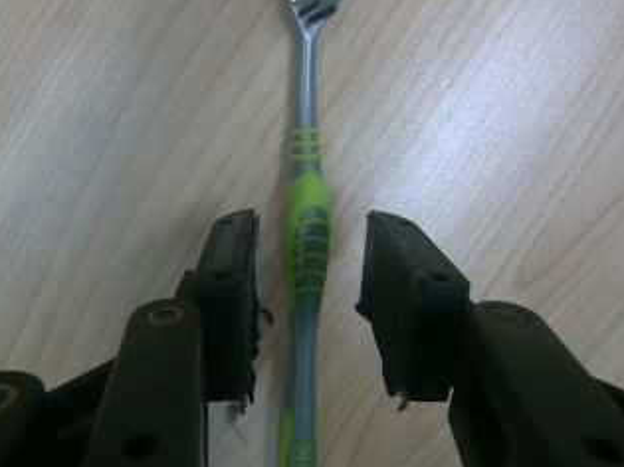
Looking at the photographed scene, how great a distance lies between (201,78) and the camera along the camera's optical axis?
117mm

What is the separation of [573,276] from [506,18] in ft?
0.257

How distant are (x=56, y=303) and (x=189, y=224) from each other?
0.048 metres

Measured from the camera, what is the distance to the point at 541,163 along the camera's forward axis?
0.430ft

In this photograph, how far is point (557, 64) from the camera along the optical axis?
126 mm

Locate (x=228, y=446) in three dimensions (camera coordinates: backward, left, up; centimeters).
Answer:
(-13.9, 2.8, -7.0)

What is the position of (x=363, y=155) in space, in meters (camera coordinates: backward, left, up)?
(-0.125, -0.014, 0.022)

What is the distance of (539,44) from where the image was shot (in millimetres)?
125

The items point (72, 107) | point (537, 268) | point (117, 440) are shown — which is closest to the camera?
point (117, 440)

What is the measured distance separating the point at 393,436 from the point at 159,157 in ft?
0.377

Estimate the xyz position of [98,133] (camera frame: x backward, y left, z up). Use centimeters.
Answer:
(-11.6, 6.1, 2.8)

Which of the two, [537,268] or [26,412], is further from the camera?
[537,268]

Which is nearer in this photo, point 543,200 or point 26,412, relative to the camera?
point 26,412

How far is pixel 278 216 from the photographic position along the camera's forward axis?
4.97 inches

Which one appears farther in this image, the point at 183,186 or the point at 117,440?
the point at 183,186

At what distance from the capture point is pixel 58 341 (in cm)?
12.6

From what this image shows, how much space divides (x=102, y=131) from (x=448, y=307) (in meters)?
0.101

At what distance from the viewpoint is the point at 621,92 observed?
13.0 centimetres

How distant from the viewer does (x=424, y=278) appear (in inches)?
2.94

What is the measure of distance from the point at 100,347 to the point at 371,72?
115 millimetres

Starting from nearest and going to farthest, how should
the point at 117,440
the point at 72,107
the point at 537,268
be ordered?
the point at 117,440 → the point at 72,107 → the point at 537,268

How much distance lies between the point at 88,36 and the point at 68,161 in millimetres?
35

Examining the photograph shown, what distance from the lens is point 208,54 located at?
11.6 cm
